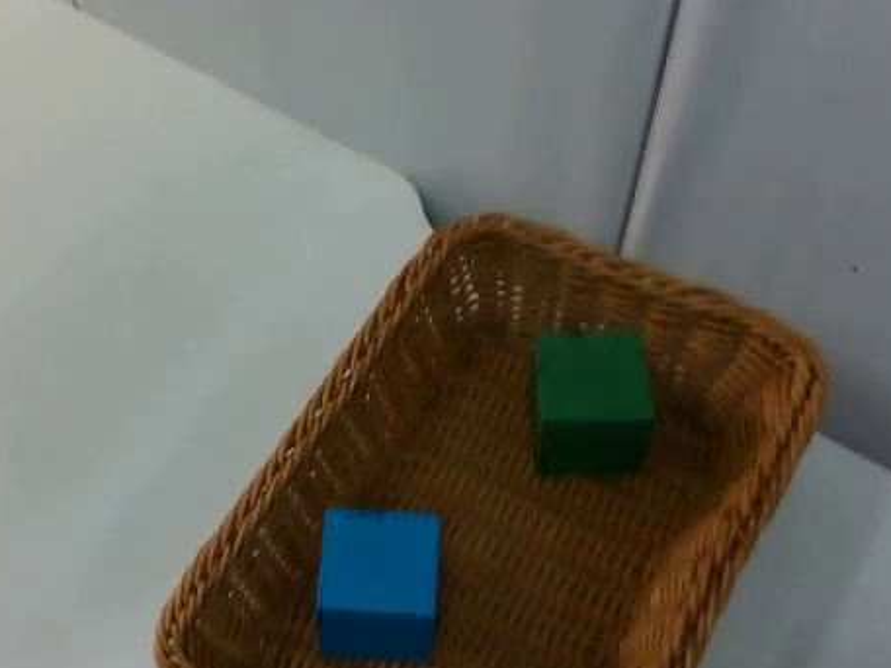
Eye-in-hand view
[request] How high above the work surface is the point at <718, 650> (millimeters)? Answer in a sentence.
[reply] Measured up from the work surface, the point at <718, 650> is at 0 mm.
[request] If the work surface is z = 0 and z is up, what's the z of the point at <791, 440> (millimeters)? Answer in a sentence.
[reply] Relative to the work surface, the height of the point at <791, 440> is 66 mm.
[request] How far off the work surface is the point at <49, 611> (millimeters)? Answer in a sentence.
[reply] Measured up from the work surface, the point at <49, 611> is at 0 mm.
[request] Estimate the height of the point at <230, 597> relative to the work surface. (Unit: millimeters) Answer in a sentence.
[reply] Relative to the work surface, the height of the point at <230, 597> is 45 mm.
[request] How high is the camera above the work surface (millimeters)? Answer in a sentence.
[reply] The camera is 514 mm above the work surface.
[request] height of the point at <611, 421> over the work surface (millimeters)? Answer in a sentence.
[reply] Relative to the work surface, the height of the point at <611, 421> is 63 mm.
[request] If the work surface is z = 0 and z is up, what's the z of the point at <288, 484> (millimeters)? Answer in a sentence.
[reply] The point at <288, 484> is 61 mm above the work surface.
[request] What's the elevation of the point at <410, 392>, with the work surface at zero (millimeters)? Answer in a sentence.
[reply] Measured up from the work surface, the point at <410, 392> is at 25 mm.
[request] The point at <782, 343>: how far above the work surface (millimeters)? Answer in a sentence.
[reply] The point at <782, 343> is 67 mm above the work surface.
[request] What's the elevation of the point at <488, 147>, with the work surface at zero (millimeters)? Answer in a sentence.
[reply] The point at <488, 147> is 50 mm above the work surface.
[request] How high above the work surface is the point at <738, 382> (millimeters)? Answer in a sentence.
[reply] Measured up from the work surface, the point at <738, 382> is at 40 mm.
